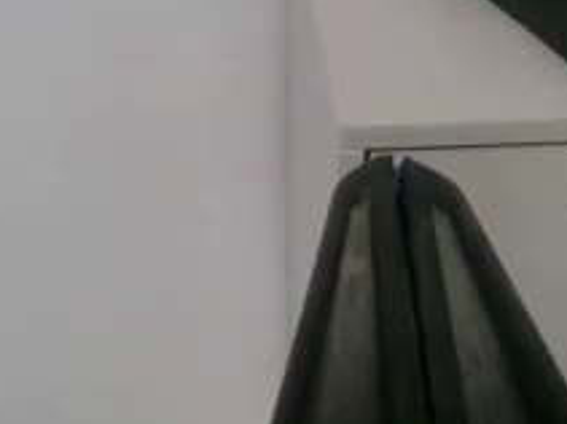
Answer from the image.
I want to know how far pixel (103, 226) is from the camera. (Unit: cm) 72.0 centimeters
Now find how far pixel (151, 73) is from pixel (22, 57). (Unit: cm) 9.0 centimeters
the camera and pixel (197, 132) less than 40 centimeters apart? no
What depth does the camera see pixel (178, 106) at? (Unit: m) 0.659 meters
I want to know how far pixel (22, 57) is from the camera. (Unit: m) 0.631 meters
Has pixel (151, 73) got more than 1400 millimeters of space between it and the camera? no
